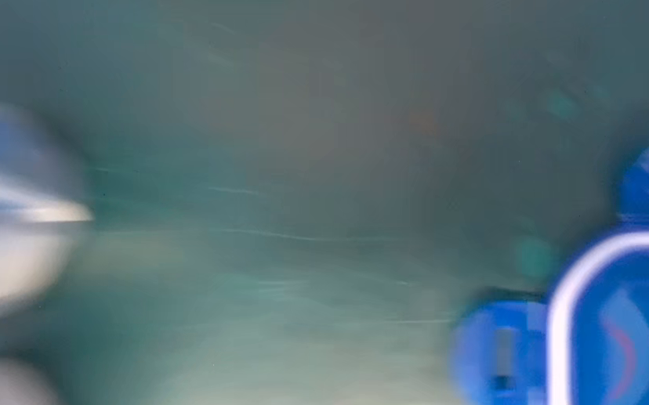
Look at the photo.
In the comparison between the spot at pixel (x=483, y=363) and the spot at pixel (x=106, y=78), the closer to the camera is the spot at pixel (x=483, y=363).
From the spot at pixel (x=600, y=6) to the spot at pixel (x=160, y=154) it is 17 cm.
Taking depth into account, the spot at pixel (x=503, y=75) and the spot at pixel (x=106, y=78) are 15 cm apart.
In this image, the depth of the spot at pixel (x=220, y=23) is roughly 20 cm.
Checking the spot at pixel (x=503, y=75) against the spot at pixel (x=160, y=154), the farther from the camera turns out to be the spot at pixel (x=160, y=154).
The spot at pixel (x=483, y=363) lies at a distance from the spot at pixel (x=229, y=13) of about 15 cm.
